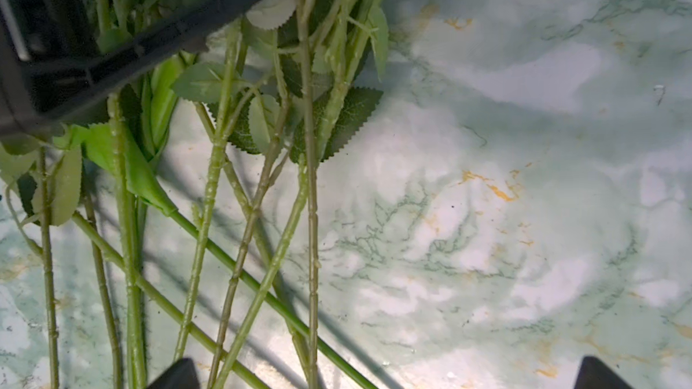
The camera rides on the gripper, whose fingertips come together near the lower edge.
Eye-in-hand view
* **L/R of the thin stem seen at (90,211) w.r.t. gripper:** left
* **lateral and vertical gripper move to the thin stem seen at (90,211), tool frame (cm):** 18.0 left, 4.7 down
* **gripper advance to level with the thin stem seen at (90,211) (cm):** 13.8
